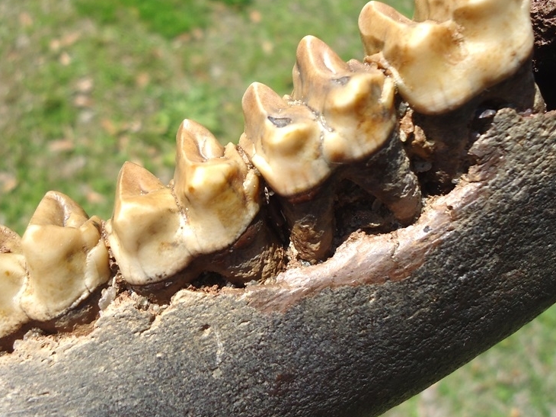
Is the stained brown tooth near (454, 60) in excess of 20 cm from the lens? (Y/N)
N.
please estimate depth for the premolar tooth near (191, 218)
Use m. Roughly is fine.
Somewhere near 0.14 m.
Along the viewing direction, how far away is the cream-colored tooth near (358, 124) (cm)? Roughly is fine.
The cream-colored tooth near (358, 124) sits about 13 cm away.
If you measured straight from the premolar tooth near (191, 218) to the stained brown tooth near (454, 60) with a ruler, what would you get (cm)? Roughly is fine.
Around 4 cm.
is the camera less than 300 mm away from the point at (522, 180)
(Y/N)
Y.
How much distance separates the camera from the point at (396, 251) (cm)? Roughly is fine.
The point at (396, 251) sits about 14 cm away.
